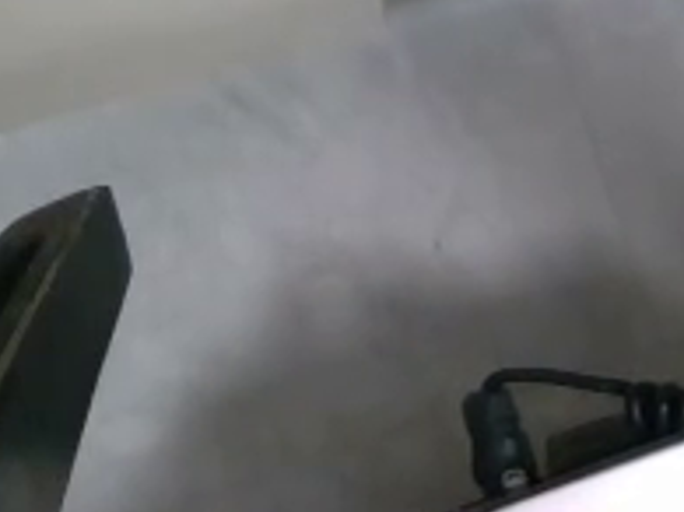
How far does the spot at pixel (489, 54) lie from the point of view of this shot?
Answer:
approx. 740 millimetres
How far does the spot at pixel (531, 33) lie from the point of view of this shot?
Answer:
approx. 742 millimetres
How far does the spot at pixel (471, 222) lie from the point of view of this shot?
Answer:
approx. 726 millimetres
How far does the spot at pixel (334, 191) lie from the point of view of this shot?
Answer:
approx. 727 millimetres
